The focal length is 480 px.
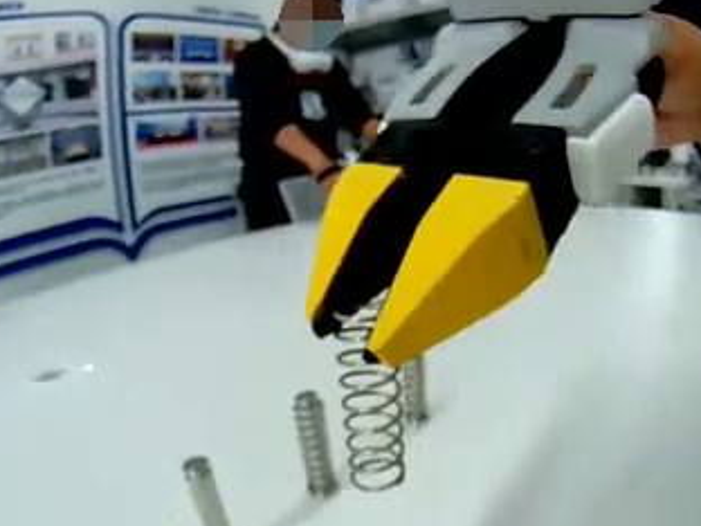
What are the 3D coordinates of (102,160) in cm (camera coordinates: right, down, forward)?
(-120.8, -52.6, 206.8)

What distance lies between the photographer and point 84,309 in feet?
2.266

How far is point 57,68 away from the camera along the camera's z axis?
5.931 feet

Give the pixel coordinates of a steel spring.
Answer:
[374, 428]

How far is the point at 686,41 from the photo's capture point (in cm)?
13.8

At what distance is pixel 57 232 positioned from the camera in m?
1.926

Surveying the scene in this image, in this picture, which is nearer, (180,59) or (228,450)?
(228,450)

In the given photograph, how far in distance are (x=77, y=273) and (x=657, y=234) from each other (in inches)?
89.95

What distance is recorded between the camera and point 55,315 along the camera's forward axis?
67.9cm

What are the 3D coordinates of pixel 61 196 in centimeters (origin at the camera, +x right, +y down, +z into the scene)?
(-134.8, -34.6, 192.4)

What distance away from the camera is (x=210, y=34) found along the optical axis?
7.996ft

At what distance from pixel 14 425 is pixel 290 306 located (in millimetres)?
353

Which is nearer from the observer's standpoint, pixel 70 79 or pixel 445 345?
pixel 445 345

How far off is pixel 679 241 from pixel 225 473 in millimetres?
978

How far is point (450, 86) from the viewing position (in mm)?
143

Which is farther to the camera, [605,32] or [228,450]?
[228,450]

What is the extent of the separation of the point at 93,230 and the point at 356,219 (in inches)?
91.28

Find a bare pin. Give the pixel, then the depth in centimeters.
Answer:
[210, 500], 17.0 centimeters

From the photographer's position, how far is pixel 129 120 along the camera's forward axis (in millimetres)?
2152
